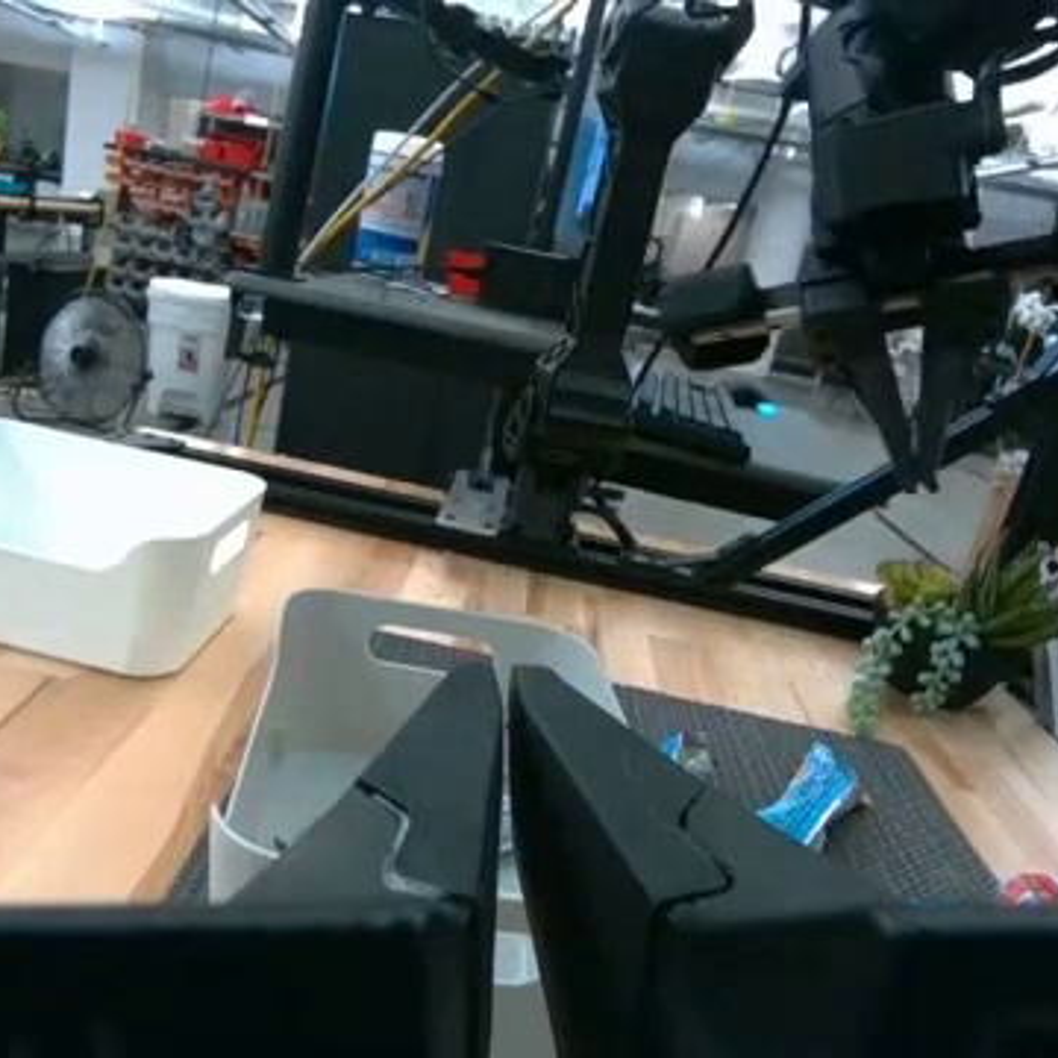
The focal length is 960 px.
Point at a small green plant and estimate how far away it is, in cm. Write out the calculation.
Position in the image: (1006, 606)
Edges: (861, 653), (1055, 584)
Size in the image = √((1055 - 861)² + (653 - 584)²) = 206 px
True size ≈ 16.1 cm
Distance from the camera = focal length · true size / size in the image = 960 · 16.1 / 206 = 75.0 cm
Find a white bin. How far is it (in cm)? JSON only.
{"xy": [19, 583], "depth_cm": 59.0}
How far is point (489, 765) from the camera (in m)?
0.08
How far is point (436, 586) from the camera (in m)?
0.85
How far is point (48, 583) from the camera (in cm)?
58.7
